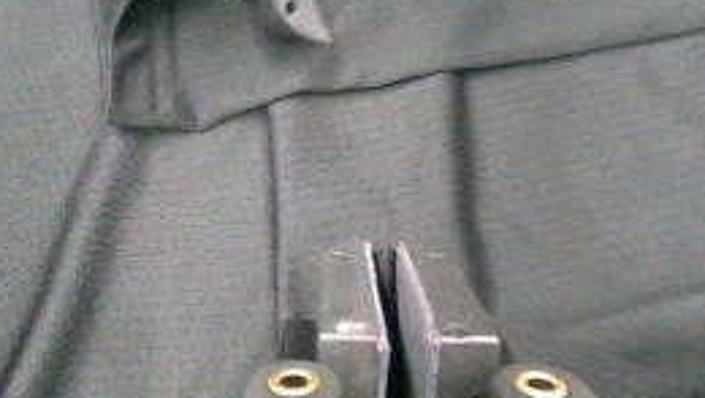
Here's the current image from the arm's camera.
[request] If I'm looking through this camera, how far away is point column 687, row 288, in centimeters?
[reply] roughly 13.2 cm
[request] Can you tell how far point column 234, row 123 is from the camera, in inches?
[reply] roughly 5.9 in
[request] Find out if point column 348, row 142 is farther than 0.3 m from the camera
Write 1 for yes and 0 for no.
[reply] 0
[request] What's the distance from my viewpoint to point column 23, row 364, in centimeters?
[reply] roughly 12.7 cm
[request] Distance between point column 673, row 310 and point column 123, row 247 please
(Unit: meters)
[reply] roughly 0.126 m
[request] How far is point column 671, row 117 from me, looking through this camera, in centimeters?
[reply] roughly 14.9 cm
